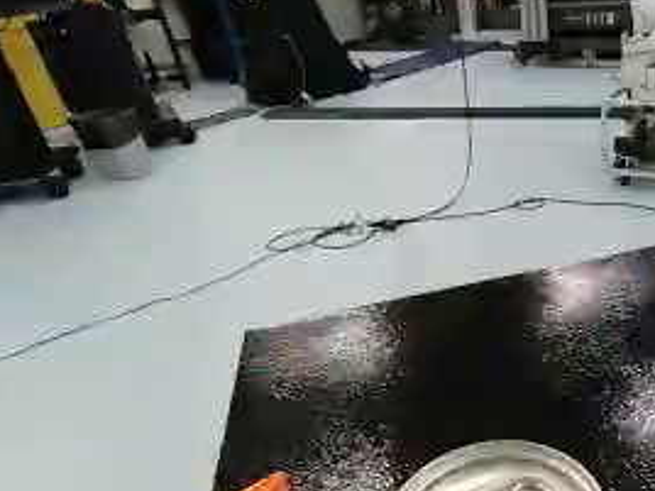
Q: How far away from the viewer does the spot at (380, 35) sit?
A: 8.1 metres.
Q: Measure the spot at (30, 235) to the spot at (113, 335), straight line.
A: 1.5 metres.
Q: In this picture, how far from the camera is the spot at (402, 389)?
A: 0.4 metres.
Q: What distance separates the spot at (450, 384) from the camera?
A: 0.4 metres.
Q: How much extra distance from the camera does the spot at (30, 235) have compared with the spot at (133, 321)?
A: 1.2 metres.
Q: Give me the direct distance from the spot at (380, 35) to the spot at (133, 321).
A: 6.5 metres.
